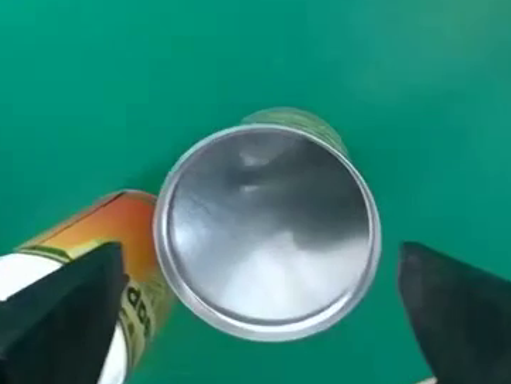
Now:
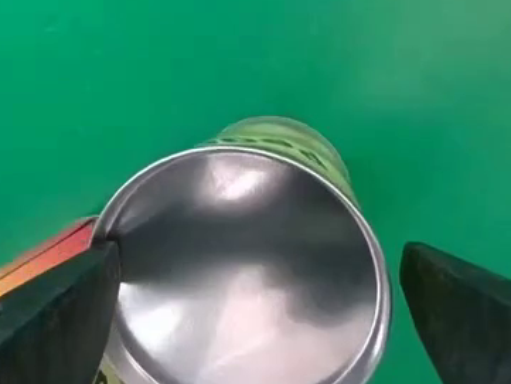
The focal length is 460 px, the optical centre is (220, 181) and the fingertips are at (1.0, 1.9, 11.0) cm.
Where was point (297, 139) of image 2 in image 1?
[311, 124]
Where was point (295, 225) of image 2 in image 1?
[311, 184]
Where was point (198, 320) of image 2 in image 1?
[234, 259]
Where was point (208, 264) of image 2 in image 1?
[243, 214]
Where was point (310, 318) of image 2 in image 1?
[320, 251]
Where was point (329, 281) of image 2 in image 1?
[334, 223]
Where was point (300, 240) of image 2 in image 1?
[314, 194]
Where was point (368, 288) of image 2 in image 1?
[363, 225]
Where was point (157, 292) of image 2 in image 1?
[204, 235]
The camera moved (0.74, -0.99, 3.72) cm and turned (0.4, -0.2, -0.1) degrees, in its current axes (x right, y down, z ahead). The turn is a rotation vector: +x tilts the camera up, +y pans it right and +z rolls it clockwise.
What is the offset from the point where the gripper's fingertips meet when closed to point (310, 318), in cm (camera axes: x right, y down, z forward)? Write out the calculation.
Match in image 1: (320, 251)
Lens distortion: small
With the camera's turn undone = (320, 251) rotated by (-0.4, 0.2, 0.1) degrees = (322, 255)
Parallax in y = 255 - 318 = -63 px
Pixels from centre = 255 - 181 = 74 px
Depth = (focal length · move down - pixels from centre · move ahead) / parallax = (460 · (-0.99) - 74 · 3.72) / (-63) = (-455.4 - 275.28) / (-63) = -730.68 / (-63) = 11.6 cm
Right of the camera = (x - centre x) · depth / focal length = (310 - 220) · 11.6 / 460 = 2.3 cm
Down from the camera = (y - centre y) · depth / focal length = (318 - 181) · 11.6 / 460 = 3.5 cm
Offset = (right, down, depth) - fingertips = (2.3, 3.5, 11.6) - (1.0, 1.9, 11.0) = (1.3, 1.6, 0.6) cm
Between the fingers? maybe
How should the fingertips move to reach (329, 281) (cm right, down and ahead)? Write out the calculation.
Match in image 1: (334, 223)
Lens distortion: small
With the camera's turn undone = (334, 223) rotated by (-0.4, 0.2, 0.1) degrees = (336, 226)
Parallax in y = 226 - 281 = -55 px
Pixels from centre = 226 - 181 = 45 px
Depth = (focal length · move down - pixels from centre · move ahead) / parallax = (460 · (-0.99) - 45 · 3.72) / (-55) = (-455.4 - 167.4) / (-55) = -622.8 / (-55) = 11.3 cm
Right of the camera = (x - centre x) · depth / focal length = (329 - 220) · 11.3 / 460 = 2.7 cm
Down from the camera = (y - centre y) · depth / focal length = (281 - 181) · 11.3 / 460 = 2.5 cm
Offset = (right, down, depth) - fingertips = (2.7, 2.5, 11.3) - (1.0, 1.9, 11.0) = (1.7, 0.6, 0.3) cm
Between the fingers? yes
